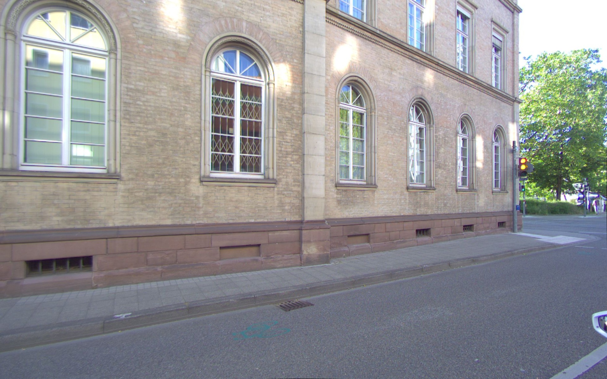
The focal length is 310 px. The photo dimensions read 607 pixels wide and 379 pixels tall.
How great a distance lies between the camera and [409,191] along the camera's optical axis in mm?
9791

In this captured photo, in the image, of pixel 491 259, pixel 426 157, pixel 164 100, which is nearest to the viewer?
pixel 164 100

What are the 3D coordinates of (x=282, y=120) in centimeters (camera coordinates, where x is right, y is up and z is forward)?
(-50, 150, 679)

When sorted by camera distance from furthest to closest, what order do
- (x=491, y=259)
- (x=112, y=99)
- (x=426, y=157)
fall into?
(x=426, y=157), (x=491, y=259), (x=112, y=99)

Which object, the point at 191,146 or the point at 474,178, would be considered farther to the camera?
the point at 474,178

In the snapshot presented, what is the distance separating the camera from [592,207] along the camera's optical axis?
33.2m

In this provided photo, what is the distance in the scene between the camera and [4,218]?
15.1 ft

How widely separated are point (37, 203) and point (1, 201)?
42cm

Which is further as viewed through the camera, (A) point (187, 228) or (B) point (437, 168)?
(B) point (437, 168)

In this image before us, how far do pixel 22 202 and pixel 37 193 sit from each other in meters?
0.22

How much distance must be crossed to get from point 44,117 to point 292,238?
4967mm

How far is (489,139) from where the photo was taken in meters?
13.3

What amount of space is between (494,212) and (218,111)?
40.2 ft

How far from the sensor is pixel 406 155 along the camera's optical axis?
9.71m

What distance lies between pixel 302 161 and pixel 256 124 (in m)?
1.29

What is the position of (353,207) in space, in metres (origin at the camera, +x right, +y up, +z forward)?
(1.27, -0.39, 8.27)

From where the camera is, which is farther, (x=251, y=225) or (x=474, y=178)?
(x=474, y=178)

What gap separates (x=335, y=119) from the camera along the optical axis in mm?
7934

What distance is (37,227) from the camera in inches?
188

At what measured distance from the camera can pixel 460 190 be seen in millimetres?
11715

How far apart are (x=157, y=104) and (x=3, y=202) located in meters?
2.65

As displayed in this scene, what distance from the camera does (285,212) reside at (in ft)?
22.2

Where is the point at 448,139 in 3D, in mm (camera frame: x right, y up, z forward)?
(5137, 1810, 11195)
